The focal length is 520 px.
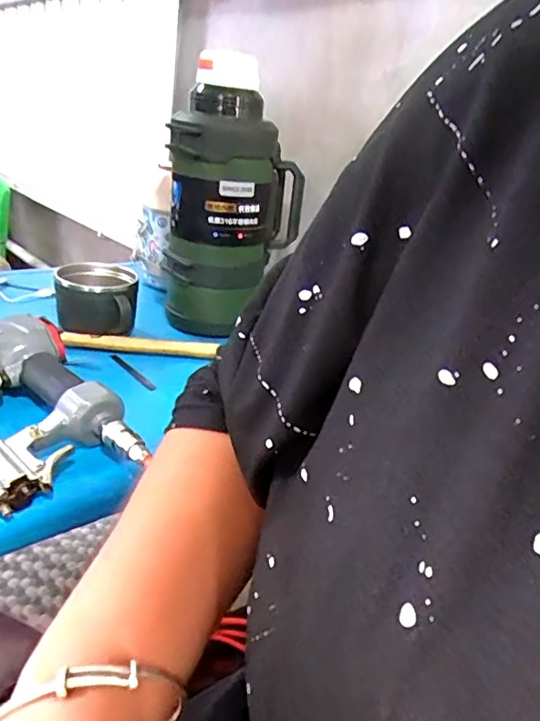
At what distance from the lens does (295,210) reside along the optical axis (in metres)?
0.797

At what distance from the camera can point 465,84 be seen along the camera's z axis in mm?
190

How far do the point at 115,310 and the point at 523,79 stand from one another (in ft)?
1.957

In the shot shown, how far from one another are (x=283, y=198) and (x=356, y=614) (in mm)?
714

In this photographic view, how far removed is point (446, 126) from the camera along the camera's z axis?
0.637 feet

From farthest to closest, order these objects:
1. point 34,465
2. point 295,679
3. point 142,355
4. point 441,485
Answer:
point 142,355 → point 34,465 → point 295,679 → point 441,485

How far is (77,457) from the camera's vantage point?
0.458m

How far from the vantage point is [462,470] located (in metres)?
0.146

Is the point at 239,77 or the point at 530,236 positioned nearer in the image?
the point at 530,236

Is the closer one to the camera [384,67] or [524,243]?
[524,243]

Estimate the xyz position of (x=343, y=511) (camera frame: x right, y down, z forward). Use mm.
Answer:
(26, 53, 182)

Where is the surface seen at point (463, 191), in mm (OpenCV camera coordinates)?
(68, -59, 182)

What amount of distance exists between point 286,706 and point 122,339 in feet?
1.855

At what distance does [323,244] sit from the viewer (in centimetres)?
24.3

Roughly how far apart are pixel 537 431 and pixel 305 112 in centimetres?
71.6

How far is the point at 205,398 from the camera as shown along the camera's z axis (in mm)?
316

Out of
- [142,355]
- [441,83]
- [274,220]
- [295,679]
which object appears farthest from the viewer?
[274,220]

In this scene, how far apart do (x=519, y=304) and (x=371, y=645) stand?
105 millimetres

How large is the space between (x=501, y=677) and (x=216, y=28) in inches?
41.67

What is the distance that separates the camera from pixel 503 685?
0.119 meters

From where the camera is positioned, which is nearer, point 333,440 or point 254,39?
point 333,440

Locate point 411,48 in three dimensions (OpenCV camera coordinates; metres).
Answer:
(0.176, -0.386, 0.648)

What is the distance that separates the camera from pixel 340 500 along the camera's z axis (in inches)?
7.33
